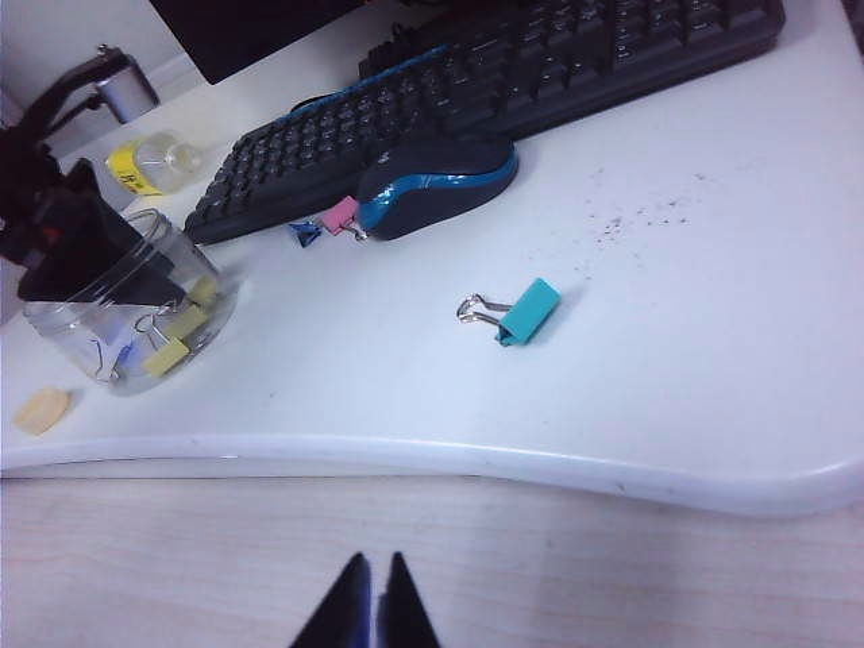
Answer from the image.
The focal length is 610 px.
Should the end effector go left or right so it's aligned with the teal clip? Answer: right
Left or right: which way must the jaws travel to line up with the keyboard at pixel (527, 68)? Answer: right
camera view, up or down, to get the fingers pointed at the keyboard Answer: up
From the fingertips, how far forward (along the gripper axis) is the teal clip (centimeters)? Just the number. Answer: 13.6
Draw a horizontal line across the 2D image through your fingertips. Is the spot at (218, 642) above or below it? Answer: below
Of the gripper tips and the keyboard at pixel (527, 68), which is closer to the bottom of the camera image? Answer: the gripper tips
